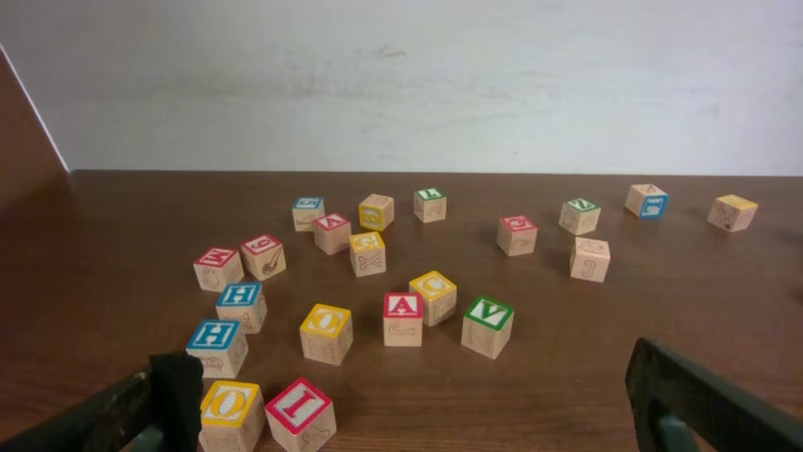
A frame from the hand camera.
(1) Based on the photo, is the yellow-faced cube at (328, 330) too wide to grip with fingers that open to 3 inches? (yes/no)
Solution: no
(2) Imagine sliding the yellow-faced cube at (328, 330) to where the red-faced cube at (218, 265) is: how far left/right, up/down and forward/back does it go, by the camera's axes?
Solution: 4.4 inches left, 1.6 inches up, 2.9 inches forward
